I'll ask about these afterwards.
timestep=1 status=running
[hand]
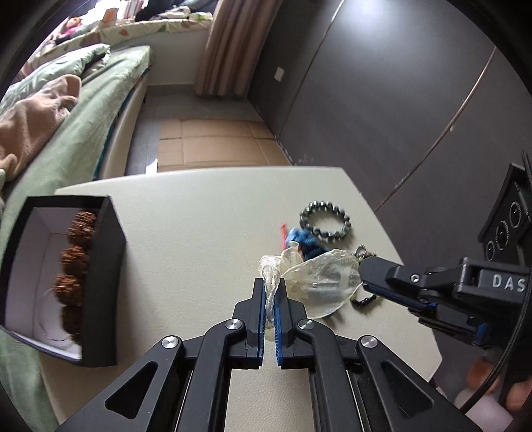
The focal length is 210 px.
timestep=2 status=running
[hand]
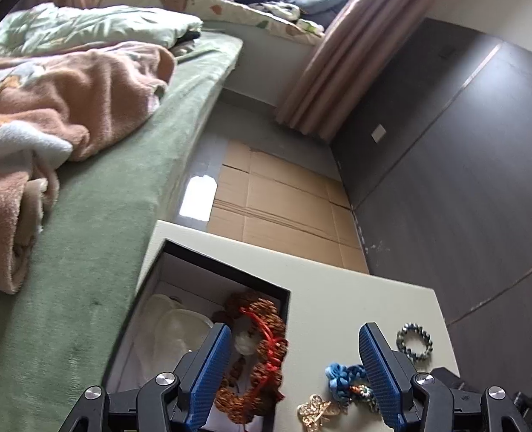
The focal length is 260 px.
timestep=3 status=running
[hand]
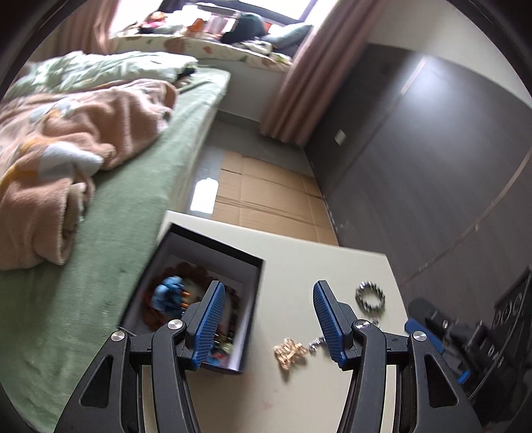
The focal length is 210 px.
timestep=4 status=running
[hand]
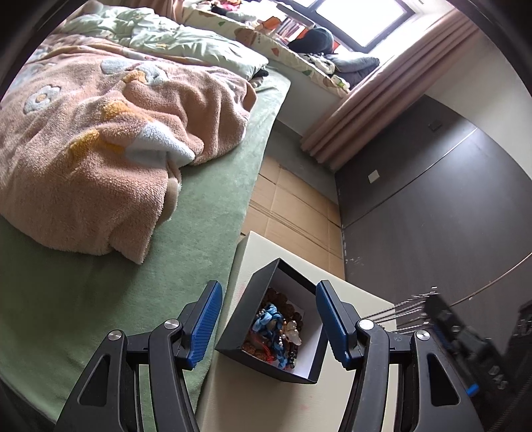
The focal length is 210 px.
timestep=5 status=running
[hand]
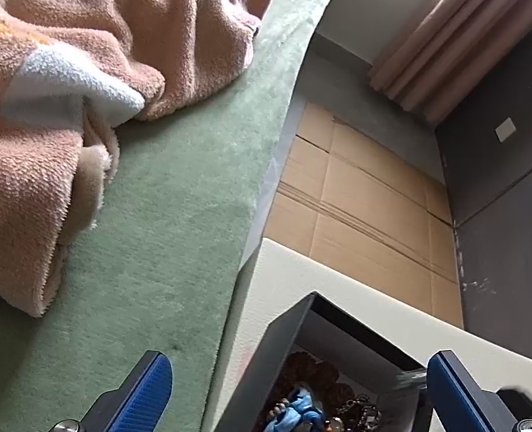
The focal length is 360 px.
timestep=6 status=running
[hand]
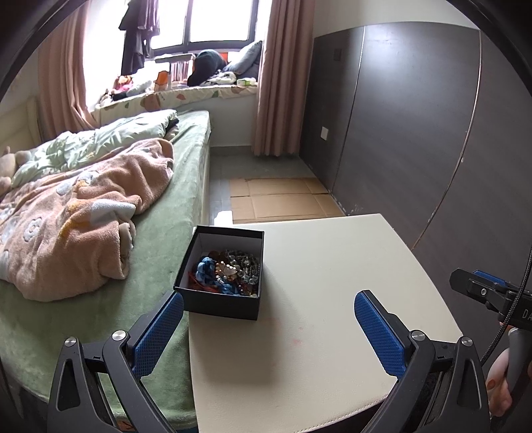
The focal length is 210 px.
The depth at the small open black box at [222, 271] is 27 centimetres.
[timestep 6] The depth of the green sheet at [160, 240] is 35 centimetres.
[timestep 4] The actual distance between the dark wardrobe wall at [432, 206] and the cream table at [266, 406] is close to 107 centimetres.
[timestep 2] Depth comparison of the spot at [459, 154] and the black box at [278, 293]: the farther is the spot at [459, 154].
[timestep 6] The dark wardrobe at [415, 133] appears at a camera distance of 60 centimetres.
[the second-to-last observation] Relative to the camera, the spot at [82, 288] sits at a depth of 19 centimetres.
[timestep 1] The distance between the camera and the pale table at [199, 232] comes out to 19 centimetres.
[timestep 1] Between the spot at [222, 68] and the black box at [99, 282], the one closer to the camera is the black box at [99, 282].
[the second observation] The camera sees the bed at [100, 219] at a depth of 23 centimetres.
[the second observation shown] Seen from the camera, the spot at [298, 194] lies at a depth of 121 centimetres.
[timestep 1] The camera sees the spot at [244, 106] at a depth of 135 centimetres.
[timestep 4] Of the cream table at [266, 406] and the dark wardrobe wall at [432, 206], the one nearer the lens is the cream table.
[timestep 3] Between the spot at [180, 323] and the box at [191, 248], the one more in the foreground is the spot at [180, 323].
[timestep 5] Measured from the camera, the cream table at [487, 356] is 30 centimetres away.
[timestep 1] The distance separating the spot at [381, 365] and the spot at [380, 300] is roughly 18 centimetres.
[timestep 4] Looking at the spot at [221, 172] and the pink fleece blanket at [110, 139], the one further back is the spot at [221, 172].
